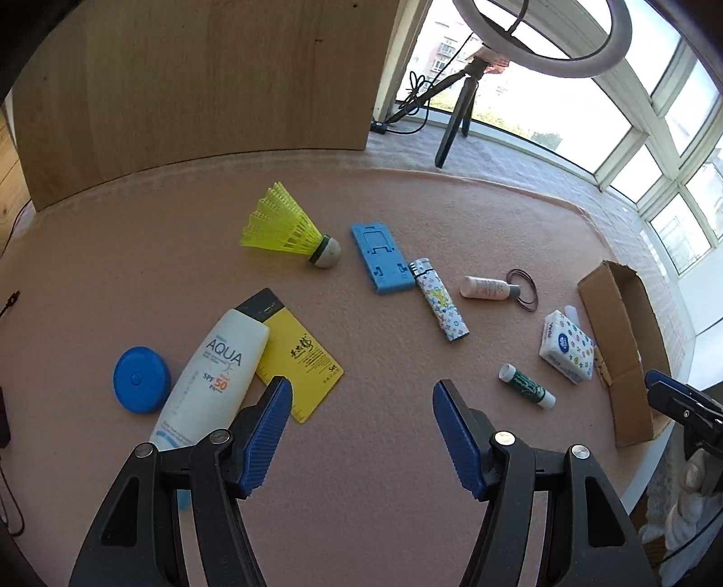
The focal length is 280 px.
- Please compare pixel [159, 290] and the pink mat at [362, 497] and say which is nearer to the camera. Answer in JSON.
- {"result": "pink mat at [362, 497]"}
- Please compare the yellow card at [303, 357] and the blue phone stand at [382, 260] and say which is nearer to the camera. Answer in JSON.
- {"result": "yellow card"}
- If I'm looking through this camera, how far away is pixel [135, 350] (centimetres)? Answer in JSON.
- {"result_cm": 15.6}
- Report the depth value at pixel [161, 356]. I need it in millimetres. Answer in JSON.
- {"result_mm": 174}
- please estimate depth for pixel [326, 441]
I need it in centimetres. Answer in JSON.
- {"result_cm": 17.8}
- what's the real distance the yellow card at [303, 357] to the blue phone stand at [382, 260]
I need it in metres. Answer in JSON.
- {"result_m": 0.112}
